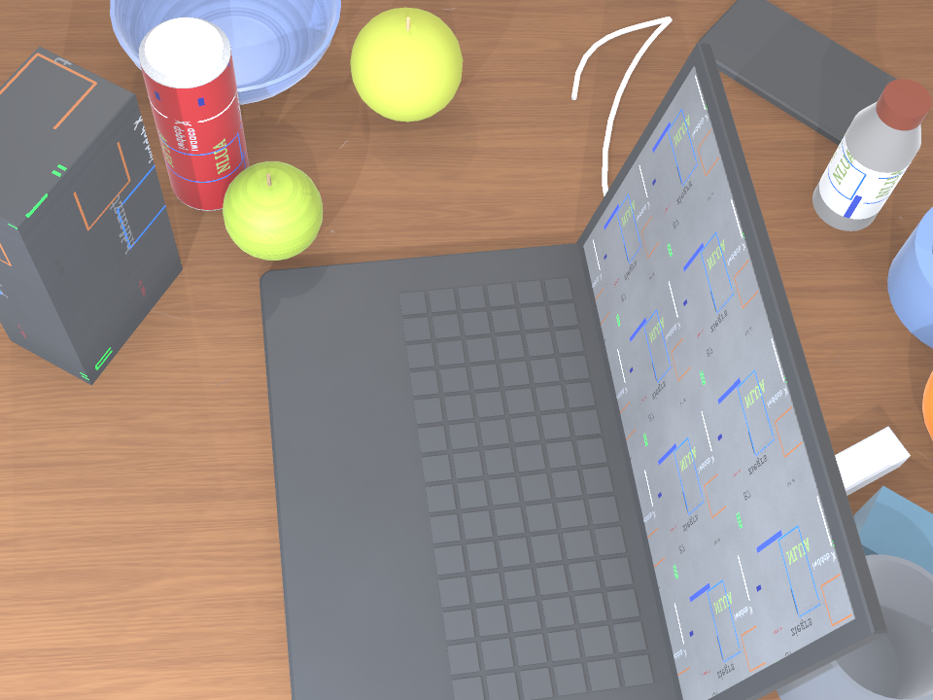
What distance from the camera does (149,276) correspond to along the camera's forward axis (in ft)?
2.481

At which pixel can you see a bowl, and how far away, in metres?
(250, 32), 0.888 metres

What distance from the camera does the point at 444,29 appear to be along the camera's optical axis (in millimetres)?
823

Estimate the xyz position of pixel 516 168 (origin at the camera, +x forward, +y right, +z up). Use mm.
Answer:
(852, 35, 126)

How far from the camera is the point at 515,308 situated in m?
0.785

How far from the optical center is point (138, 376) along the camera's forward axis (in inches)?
29.93

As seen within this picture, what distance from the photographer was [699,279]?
64.8 cm

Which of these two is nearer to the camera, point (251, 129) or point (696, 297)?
point (696, 297)

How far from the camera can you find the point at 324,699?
2.184 feet

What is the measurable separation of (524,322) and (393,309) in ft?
0.276

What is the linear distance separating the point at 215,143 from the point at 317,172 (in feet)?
0.326

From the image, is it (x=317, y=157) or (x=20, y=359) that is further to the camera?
(x=317, y=157)

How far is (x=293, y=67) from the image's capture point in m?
0.867

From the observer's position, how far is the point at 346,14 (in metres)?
0.907

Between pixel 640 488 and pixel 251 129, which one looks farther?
pixel 251 129

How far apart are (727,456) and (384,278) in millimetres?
270

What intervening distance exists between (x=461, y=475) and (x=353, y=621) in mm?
107

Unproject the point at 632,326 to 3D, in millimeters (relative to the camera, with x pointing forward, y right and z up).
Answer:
(730, 99, 14)
